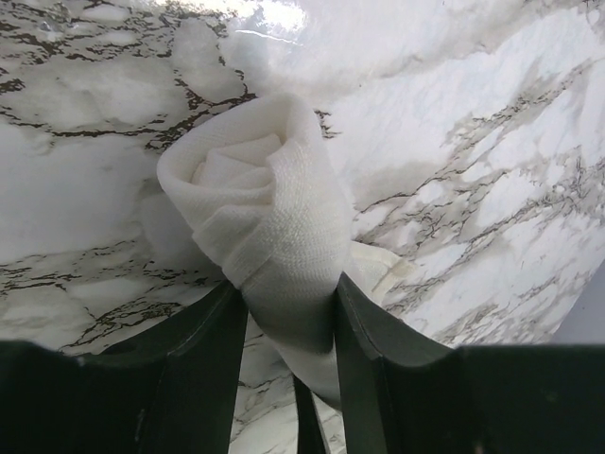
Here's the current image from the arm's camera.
<question>For the log: distance between the napkin at [260, 214] and the surface at [249, 276]? Give it in inches. Answer in a sentence.</question>
<answer>They're about 0.9 inches apart.</answer>
<question>Determine whether the surface at [249, 276] is positioned at a distance of less than 8 inches from the camera.</question>
<answer>yes</answer>
<question>Of the surface at [427, 55] and the surface at [590, 178], which lies nearer to the camera? Tell me briefly.</question>
<answer>The surface at [427, 55], by the look of it.</answer>
<question>Estimate, in the real 3D scene, the distance from the surface at [427, 55] to the surface at [521, 298]. Give it in inches. Answer in a sentence.</question>
<answer>I get 13.5 inches.</answer>
<question>How far away does the napkin at [260, 214] sit from the point where this was shot? Give it in inches. Tell me briefly.</question>
<answer>4.2 inches, roughly.</answer>
<question>Hey, which is nearer the camera, the surface at [56, 280] or the surface at [521, 298]? Tell me briefly.</question>
<answer>Looks like the surface at [56, 280].</answer>
